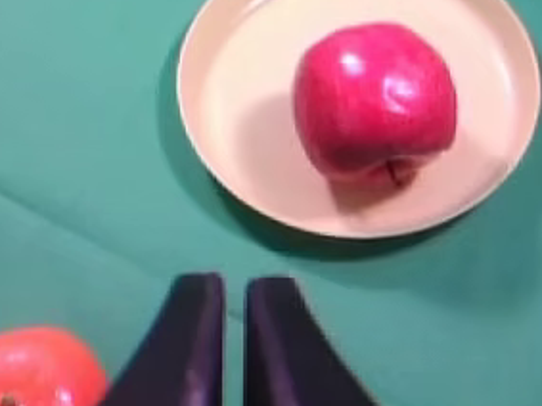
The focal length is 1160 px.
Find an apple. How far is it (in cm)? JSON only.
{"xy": [374, 98], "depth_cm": 44.1}
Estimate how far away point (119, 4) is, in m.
0.56
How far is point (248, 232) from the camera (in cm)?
49.6
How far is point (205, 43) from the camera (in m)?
0.53
